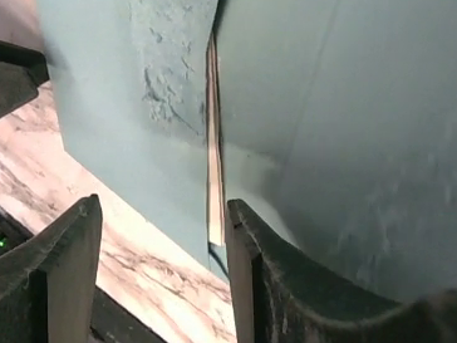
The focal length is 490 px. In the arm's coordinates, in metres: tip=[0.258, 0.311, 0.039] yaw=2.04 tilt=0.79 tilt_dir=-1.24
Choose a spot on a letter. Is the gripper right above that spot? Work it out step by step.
Letter: pixel (215, 147)
Going straight down, the gripper lands at: (215, 167)
Offset right in the image: about 0.000 m
Offset up in the image: about 0.008 m
Image right, in the arm's axes = (cos(yaw), sin(yaw)) = (cos(2.04), sin(2.04)) = (-0.452, 0.892)
Image up, in the arm's axes = (-sin(yaw), cos(yaw)) = (-0.892, -0.452)
Move = offset right * image right + offset up * image up = 0.000 * (-0.452, 0.892) + 0.008 * (-0.892, -0.452) = (-0.007, -0.004) m
New position = tip + move = (0.258, 0.311) + (-0.007, -0.004) = (0.251, 0.307) m
Length of the move = sqrt((-0.007)^2 + (-0.004)^2) = 0.008 m
Lined up (within 0.02 m)? 0.008 < 0.02, so yes
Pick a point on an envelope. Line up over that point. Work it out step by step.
Envelope: pixel (378, 67)
Going straight down, the gripper lands at: (215, 167)
Offset right in the image: about 0.041 m
Offset up in the image: about 0.058 m
Image right, in the arm's axes = (cos(yaw), sin(yaw)) = (cos(2.04), sin(2.04)) = (-0.452, 0.892)
Image up, in the arm's axes = (-sin(yaw), cos(yaw)) = (-0.892, -0.452)
Move = offset right * image right + offset up * image up = 0.041 * (-0.452, 0.892) + 0.058 * (-0.892, -0.452) = (-0.070, 0.010) m
New position = tip + move = (0.258, 0.311) + (-0.070, 0.010) = (0.188, 0.321) m
Length of the move = sqrt((-0.070)^2 + 0.010^2) = 0.071 m
Already lined up (within 0.02 m)? 0.071 >= 0.02, so no
